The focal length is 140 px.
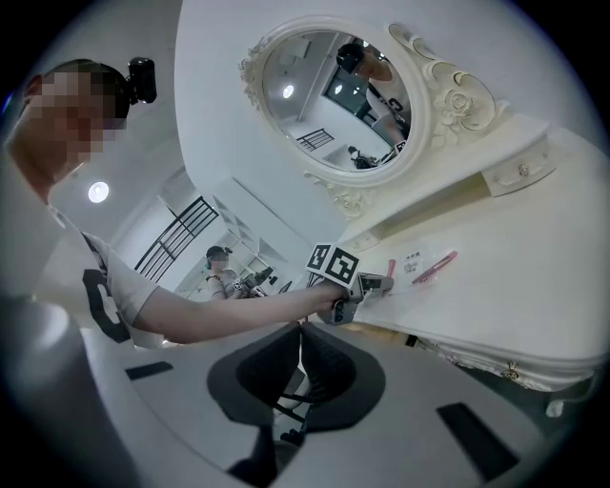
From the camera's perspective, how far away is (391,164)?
0.360 m

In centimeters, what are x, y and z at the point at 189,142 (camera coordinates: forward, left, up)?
(123.8, 138.1, 132.1)

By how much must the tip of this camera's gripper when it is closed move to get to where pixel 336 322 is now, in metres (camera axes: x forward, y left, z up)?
(0.168, -0.078, -0.096)

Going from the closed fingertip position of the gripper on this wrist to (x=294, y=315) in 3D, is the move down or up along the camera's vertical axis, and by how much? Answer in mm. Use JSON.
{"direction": "down", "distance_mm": 62}

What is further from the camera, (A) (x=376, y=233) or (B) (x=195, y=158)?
(B) (x=195, y=158)

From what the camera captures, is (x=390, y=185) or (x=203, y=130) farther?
(x=203, y=130)

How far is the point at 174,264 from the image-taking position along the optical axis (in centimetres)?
272.7

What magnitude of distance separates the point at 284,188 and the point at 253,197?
516 millimetres

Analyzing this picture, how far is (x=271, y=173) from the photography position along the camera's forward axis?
850 millimetres

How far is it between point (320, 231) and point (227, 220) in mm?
1235

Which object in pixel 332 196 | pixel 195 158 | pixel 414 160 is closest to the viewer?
pixel 414 160

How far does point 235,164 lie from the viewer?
101.2cm

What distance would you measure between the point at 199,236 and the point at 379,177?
370.9 cm

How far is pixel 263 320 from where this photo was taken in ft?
0.764

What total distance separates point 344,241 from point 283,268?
1356 mm

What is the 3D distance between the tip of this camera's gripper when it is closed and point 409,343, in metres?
0.331

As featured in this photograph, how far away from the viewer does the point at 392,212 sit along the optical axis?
1.242 ft

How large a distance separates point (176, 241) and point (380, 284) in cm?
426.2

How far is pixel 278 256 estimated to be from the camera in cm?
178.3

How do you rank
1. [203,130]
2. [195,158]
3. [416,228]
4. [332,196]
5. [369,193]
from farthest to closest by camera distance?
[195,158], [203,130], [332,196], [369,193], [416,228]

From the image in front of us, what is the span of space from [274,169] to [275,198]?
0.929 ft

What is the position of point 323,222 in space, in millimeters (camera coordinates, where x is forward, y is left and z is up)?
(903, -135, 178)

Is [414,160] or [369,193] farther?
[369,193]

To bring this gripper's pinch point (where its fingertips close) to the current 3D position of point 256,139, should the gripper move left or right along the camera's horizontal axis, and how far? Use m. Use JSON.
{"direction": "left", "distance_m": 0.248}

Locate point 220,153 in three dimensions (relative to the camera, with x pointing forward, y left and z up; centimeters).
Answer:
(102.6, 71.7, 84.9)

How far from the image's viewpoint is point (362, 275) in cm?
27.6

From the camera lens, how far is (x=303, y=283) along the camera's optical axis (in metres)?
1.254
